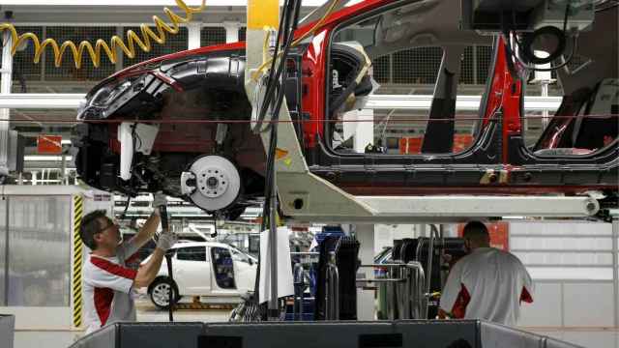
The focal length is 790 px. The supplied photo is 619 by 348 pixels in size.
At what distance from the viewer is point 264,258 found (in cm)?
349

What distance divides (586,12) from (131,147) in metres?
2.60

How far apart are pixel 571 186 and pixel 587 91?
176 cm

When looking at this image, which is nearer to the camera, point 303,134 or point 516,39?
point 516,39

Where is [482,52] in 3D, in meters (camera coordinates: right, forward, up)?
(1.46, 6.67, 1.03)

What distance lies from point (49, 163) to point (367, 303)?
12124mm

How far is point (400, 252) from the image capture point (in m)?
7.74

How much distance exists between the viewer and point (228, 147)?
4742 mm

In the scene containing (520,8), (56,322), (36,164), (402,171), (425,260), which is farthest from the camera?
(36,164)

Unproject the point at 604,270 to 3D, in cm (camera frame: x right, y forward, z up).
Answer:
(457, 1223, -149)

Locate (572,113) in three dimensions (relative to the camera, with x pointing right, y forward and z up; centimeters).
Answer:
(201, 604, 46)

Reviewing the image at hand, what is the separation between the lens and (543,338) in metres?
2.58

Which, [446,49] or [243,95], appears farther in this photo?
[446,49]

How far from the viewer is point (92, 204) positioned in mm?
12062

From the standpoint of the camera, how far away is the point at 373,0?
4473 millimetres

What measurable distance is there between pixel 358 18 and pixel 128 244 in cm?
190

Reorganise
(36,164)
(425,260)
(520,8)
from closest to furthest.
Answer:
(520,8) < (425,260) < (36,164)

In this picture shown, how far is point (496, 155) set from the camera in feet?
14.6

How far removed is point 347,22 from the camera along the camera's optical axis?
14.9 feet

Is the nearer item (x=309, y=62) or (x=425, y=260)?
(x=309, y=62)

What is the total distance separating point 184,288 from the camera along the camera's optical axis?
49.6 ft

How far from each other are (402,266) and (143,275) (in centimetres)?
252

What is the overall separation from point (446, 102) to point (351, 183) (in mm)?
1643
